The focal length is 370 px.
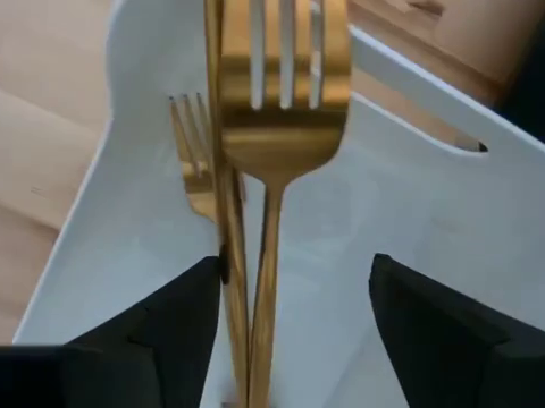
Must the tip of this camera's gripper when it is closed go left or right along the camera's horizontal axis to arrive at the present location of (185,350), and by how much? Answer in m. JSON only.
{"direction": "left", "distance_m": 0.025}

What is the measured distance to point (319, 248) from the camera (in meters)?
0.167

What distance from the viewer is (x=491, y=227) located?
0.172m

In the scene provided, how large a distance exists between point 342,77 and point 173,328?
0.195 ft

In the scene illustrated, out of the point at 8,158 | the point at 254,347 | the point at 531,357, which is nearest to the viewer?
the point at 531,357

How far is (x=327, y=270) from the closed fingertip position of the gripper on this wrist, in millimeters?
63

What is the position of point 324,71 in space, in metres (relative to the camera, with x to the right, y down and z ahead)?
(0.011, -0.027, 0.077)

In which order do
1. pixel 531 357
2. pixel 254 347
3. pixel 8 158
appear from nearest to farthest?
pixel 531 357, pixel 254 347, pixel 8 158

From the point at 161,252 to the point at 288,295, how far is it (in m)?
0.060

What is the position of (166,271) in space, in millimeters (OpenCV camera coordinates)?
(-47, 30, 162)

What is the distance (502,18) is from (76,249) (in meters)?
0.209

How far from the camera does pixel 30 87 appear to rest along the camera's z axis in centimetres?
14.5

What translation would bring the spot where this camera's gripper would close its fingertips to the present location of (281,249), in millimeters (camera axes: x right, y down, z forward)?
(-5, 1, 55)

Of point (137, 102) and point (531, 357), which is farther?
point (137, 102)

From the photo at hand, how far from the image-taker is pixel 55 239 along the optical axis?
156 mm

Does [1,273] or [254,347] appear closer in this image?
[254,347]

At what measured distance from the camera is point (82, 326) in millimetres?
164

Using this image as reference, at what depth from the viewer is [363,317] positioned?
0.174 meters

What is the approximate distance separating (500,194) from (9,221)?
21.7 centimetres

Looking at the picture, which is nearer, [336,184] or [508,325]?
[508,325]

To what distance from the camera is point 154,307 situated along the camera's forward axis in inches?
2.76

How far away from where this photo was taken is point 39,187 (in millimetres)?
152

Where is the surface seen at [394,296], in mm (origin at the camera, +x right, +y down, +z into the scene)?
(30, 23, 90)

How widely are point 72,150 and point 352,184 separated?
0.393 feet

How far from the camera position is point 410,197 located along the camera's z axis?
0.167m

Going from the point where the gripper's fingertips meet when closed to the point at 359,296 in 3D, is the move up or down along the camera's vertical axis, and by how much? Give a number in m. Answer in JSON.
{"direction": "down", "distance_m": 0.024}

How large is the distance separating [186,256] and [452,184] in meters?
0.123
